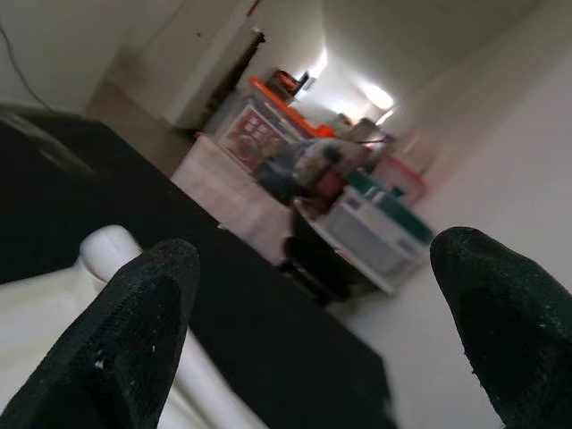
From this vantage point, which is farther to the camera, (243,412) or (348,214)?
(348,214)

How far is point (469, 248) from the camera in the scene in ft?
0.28

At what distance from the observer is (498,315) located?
0.07 metres

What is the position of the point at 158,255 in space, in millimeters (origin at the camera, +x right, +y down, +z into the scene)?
(-29, 10, 84)

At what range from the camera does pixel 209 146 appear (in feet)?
4.17

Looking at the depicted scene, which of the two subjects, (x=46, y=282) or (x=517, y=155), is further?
(x=517, y=155)

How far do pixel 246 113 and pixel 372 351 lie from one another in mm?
858

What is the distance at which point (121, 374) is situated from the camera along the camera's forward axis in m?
0.06

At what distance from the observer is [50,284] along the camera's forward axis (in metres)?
0.34

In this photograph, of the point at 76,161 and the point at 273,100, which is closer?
the point at 76,161

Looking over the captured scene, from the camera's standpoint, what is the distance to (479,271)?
7.9 centimetres

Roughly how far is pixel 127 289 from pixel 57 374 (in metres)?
0.02

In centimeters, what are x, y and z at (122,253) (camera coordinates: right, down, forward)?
(-16.6, 4.3, 37.3)

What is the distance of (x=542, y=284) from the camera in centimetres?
6.8

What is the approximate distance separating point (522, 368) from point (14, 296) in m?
0.36

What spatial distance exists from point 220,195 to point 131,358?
1259 mm

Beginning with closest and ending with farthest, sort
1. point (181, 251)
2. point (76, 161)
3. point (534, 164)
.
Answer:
point (181, 251), point (76, 161), point (534, 164)

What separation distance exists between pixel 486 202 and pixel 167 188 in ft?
2.44

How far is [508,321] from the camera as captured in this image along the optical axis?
70 mm

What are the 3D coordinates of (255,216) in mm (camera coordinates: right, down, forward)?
(-108, 20, 1313)

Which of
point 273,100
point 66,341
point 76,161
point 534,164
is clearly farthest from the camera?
point 273,100

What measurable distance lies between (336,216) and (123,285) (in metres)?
0.90

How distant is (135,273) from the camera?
7.6 cm
